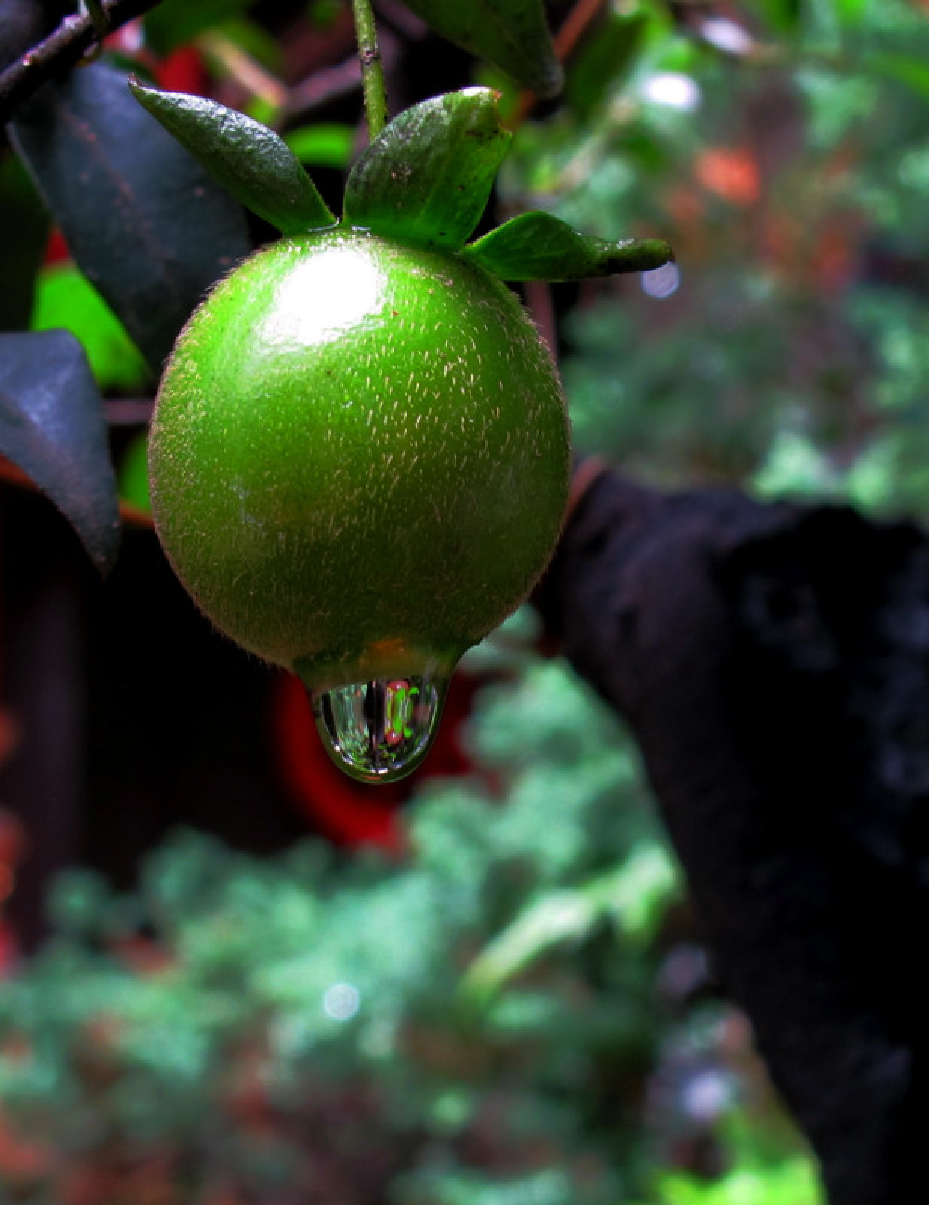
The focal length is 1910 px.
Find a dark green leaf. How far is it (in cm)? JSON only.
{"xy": [128, 202], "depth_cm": 10.9}
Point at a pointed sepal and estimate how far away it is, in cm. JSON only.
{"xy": [560, 252], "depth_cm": 8.4}
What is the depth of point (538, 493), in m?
0.085
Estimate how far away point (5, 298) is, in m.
0.120
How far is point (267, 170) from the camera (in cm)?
8.5
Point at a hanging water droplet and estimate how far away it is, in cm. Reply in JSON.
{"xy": [380, 725], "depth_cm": 8.8}
